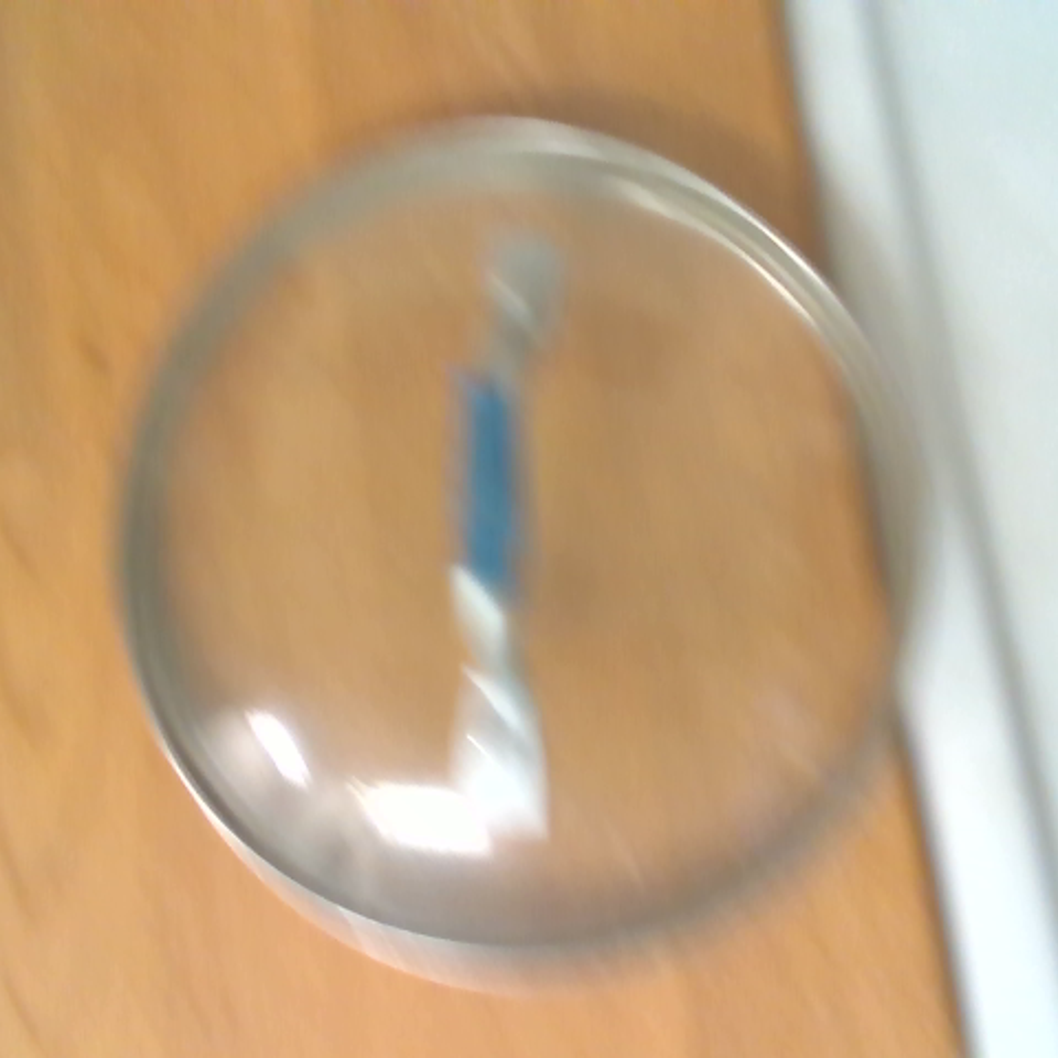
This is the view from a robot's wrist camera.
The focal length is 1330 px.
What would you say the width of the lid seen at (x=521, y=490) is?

16.0 centimeters

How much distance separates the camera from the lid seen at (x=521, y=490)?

27.8 centimeters

